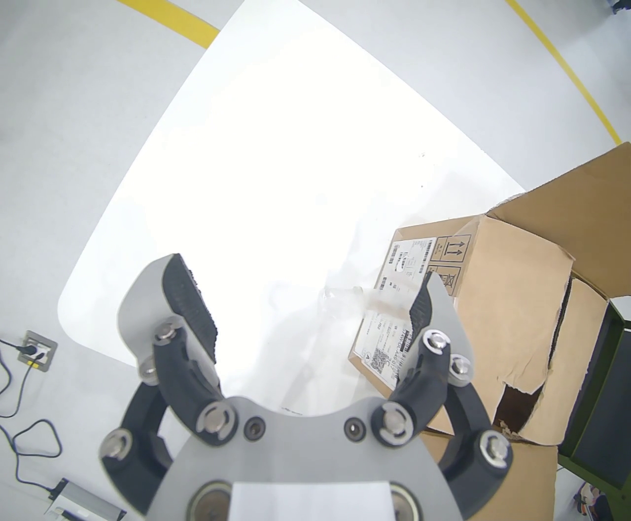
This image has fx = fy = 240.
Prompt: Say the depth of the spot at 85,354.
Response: 0.296 m from the camera.

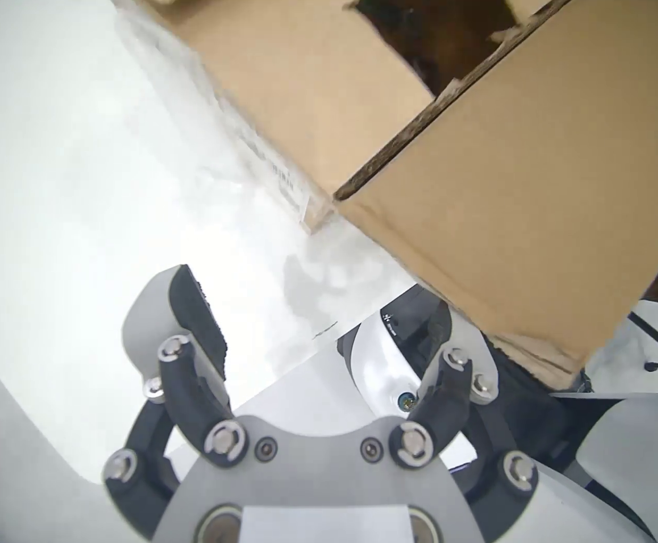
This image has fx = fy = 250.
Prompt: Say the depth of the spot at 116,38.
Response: 0.244 m from the camera.

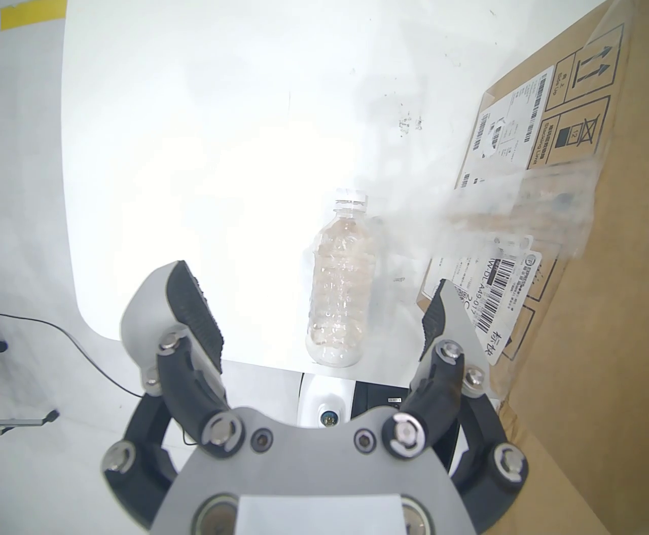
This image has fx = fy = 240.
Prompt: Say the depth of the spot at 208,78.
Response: 0.244 m from the camera.

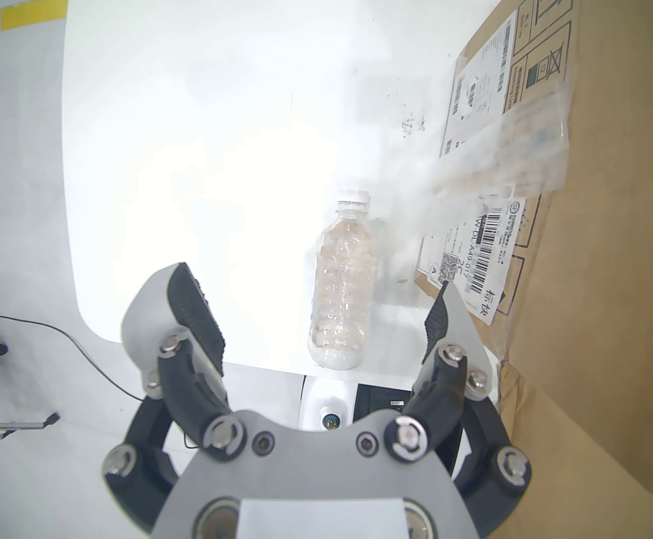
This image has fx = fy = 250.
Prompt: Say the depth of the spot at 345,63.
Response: 0.233 m from the camera.

